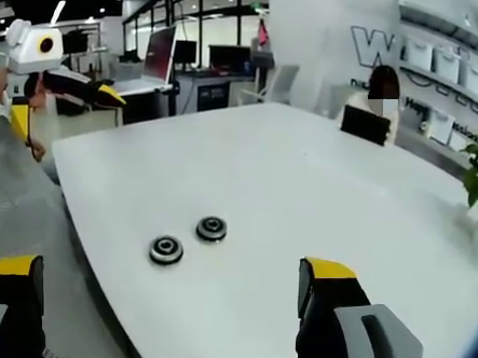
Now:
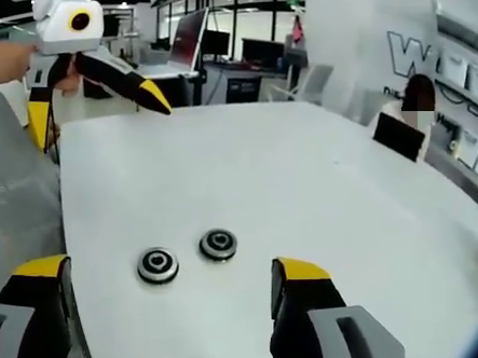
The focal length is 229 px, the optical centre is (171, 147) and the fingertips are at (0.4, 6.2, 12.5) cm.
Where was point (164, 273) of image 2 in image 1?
[172, 255]
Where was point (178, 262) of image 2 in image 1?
[182, 245]
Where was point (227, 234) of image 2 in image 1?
[217, 220]
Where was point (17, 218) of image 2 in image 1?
[27, 231]
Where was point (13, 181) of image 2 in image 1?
[18, 197]
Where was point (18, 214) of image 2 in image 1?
[27, 227]
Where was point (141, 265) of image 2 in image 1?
[153, 250]
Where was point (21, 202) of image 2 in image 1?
[28, 216]
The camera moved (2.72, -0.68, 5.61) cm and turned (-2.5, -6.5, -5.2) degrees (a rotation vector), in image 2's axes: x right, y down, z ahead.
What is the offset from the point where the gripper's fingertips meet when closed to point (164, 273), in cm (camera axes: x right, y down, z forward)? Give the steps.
Same point in image 1: (172, 255)
Lens distortion: too large to triangulate
Depth ≈ 20.4 cm
Right of the camera ≈ -0.7 cm
Down from the camera ≈ 12.6 cm
Offset = (right, down, depth) − fingertips = (-0.7, 12.6, 20.4) − (0.4, 6.2, 12.5) = (-1.1, 6.4, 7.9) cm
If I closed now, would that point be between the fingertips? no
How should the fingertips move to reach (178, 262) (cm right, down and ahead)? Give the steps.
Same point in image 1: (182, 245)
Lens distortion: too large to triangulate
Depth ≈ 22.3 cm
Right of the camera ≈ 0.7 cm
Down from the camera ≈ 12.3 cm
Offset = (right, down, depth) − fingertips = (0.7, 12.3, 22.3) − (0.4, 6.2, 12.5) = (0.3, 6.1, 9.8) cm
If I closed now, would that point be between the fingertips? no
